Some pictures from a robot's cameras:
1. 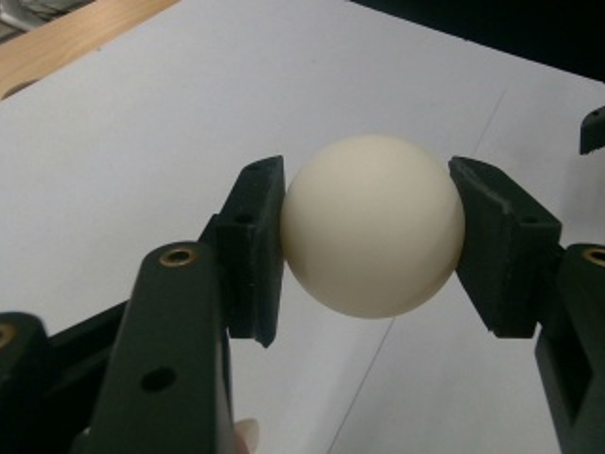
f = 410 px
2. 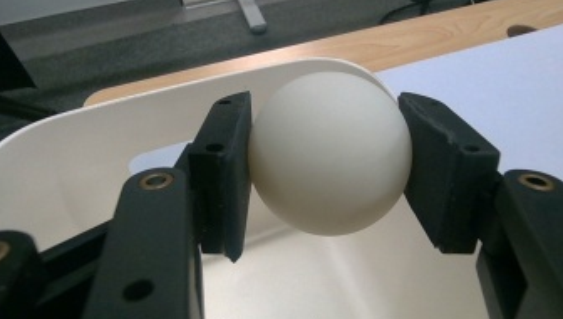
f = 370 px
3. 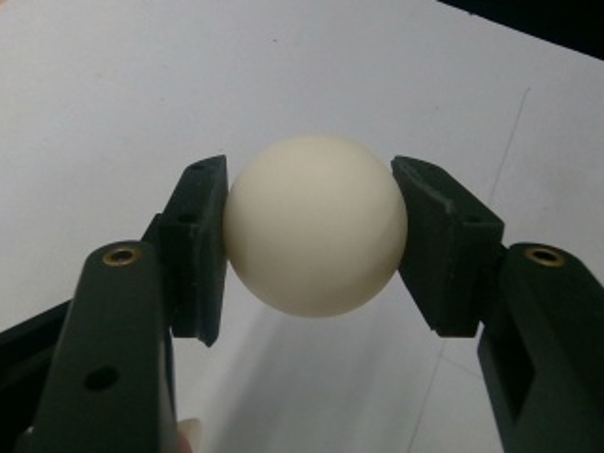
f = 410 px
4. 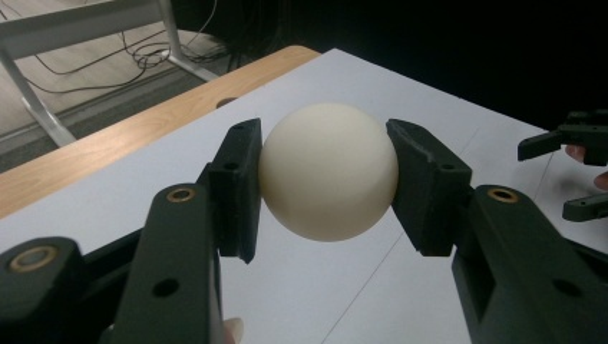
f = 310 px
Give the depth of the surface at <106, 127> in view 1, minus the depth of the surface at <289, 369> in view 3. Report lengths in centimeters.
13.4 cm

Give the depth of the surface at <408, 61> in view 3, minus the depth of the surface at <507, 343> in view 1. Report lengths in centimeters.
6.8 cm

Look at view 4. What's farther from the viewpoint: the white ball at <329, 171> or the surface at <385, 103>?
The surface at <385, 103>

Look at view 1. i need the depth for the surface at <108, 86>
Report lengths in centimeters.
Roughly 31.2 cm

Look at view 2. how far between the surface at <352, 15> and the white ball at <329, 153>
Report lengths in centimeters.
Roughly 173.6 cm

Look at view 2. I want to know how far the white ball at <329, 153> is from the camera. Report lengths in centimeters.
Roughly 9.5 cm

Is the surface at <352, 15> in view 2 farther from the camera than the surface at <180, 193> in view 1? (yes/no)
Yes

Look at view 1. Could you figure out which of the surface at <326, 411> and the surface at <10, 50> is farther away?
The surface at <10, 50>

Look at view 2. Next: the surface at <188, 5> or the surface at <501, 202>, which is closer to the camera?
The surface at <501, 202>

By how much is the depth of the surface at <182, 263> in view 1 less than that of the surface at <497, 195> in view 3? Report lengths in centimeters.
13.3 cm

